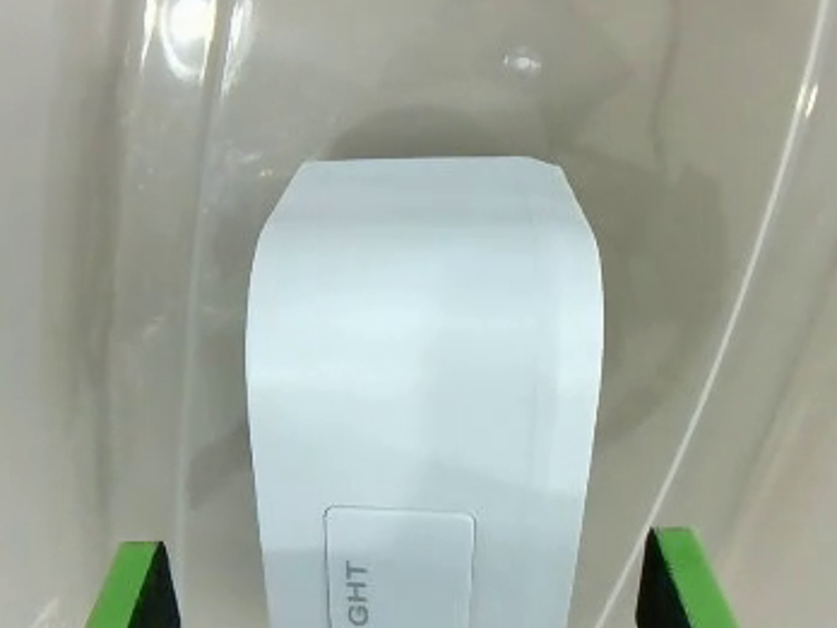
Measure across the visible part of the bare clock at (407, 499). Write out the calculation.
Physical span ≈ 4.5 cm
Edges: (256, 499), (585, 499)
Span in pixels = 585 − 256 = 329 px
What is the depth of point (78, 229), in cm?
18.4
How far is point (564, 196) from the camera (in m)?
0.130
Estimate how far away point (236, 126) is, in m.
0.173
